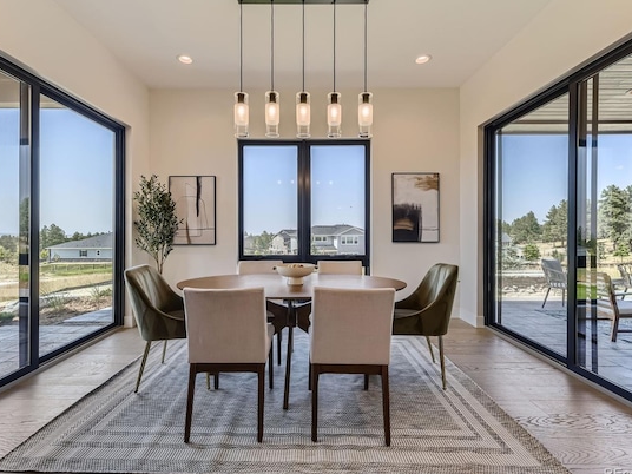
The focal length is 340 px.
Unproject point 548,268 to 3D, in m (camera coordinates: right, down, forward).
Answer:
(2.07, 0.28, 3.16)

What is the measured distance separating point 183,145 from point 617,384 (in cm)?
477

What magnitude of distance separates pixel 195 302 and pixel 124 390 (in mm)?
1170

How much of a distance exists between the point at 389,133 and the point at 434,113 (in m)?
0.63

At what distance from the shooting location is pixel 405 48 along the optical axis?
3483 millimetres

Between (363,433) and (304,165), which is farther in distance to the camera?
(304,165)

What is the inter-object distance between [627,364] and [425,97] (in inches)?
135

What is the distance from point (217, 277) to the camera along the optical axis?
2805 millimetres

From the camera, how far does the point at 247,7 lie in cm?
280

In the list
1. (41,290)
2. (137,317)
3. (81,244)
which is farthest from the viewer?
(81,244)

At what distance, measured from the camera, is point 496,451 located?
183 cm

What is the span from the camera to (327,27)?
3104 mm

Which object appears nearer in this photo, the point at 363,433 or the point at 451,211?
the point at 363,433

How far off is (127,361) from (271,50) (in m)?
3.26

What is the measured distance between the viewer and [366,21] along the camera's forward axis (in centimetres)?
301

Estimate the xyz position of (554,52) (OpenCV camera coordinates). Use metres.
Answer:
(1.92, -1.49, 2.82)

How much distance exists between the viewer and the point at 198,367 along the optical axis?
6.22 feet

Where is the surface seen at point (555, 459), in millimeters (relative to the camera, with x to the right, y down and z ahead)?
(1199, 1113, 1789)

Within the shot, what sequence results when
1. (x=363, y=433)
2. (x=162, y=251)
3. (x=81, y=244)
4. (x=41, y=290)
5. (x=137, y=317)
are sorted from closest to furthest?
(x=363, y=433), (x=137, y=317), (x=41, y=290), (x=81, y=244), (x=162, y=251)

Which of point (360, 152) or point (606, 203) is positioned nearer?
point (606, 203)

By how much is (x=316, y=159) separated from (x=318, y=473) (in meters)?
3.64

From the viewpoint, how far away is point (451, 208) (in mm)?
4513

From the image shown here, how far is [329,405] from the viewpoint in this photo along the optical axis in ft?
7.42
